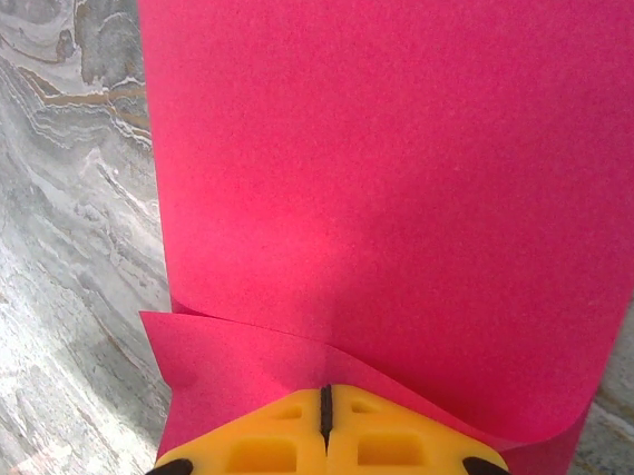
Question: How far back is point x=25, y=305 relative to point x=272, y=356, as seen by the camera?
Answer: About 8.2 centimeters further away.

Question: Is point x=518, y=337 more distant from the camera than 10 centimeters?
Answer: Nope.

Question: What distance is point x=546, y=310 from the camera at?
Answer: Close to 6.4 centimeters.

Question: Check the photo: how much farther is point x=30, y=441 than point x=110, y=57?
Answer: The gap is 12.3 centimeters.

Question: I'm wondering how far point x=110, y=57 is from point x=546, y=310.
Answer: The distance is about 10.9 centimeters.

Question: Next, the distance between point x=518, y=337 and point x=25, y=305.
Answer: Around 19.2 centimeters.

